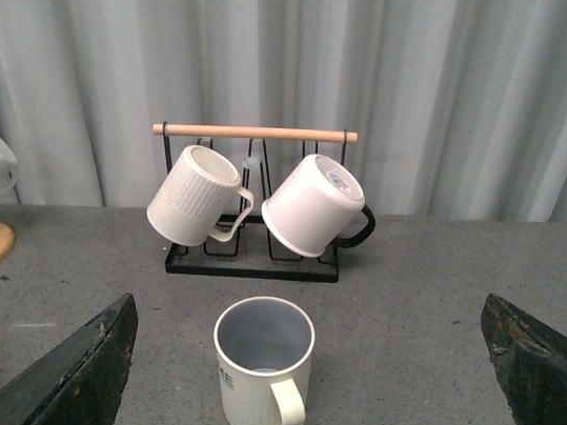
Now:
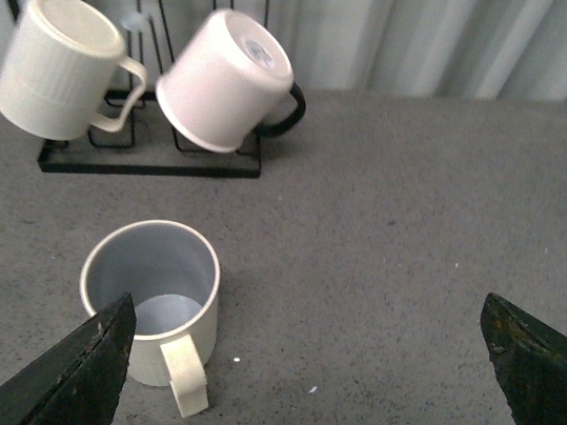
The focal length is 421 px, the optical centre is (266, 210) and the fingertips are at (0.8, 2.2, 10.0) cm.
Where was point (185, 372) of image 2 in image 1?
[290, 405]
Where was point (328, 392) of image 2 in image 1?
out of view
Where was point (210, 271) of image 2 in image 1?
[306, 339]
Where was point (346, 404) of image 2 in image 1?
out of view
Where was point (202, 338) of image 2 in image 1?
[301, 388]
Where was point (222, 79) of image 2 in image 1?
[312, 200]
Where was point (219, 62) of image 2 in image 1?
[310, 188]
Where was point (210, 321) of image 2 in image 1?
[306, 375]
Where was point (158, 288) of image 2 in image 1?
[258, 361]
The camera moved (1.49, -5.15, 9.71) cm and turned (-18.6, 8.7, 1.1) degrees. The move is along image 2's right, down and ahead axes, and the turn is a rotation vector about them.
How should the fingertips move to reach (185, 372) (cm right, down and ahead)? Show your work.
Match in image 1: (290, 405)
Lens distortion: small
Corrected for the turn = (290, 405) rotated by (18.6, -8.7, -1.1) degrees = (228, 256)
Parallax in y = 256 - 372 = -116 px
Pixels from centre = 256 - 210 = 46 px
Depth = (focal length * move down - pixels from centre * move ahead) / parallax = (421 * (-5.15) - 46 * 9.71) / (-116) = (-2168.15 - 446.66) / (-116) = -2614.81 / (-116) = 22.5 cm
Right of the camera = (x - centre x) * depth / focal length = (185 - 266) * 22.5 / 421 = -4.3 cm
Down from the camera = (y - centre y) * depth / focal length = (372 - 210) * 22.5 / 421 = 8.7 cm
From the fingertips = (right, down, depth) - fingertips = (-4.3, 8.7, 22.5) - (0.8, 2.2, 10.0) = (-5.1, 6.5, 12.5) cm
If I closed now, would that point be between the fingertips? no
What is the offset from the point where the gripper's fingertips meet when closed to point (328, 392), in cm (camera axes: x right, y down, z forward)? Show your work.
Match in image 1: out of view, so can't triangulate
Depth ≈ 30.8 cm
Right of the camera ≈ 4.6 cm
Down from the camera ≈ 13.5 cm
From the fingertips = (right, down, depth) - fingertips = (4.6, 13.5, 30.8) - (0.8, 2.2, 10.0) = (3.8, 11.3, 20.8) cm
If I closed now, would that point be between the fingertips? no
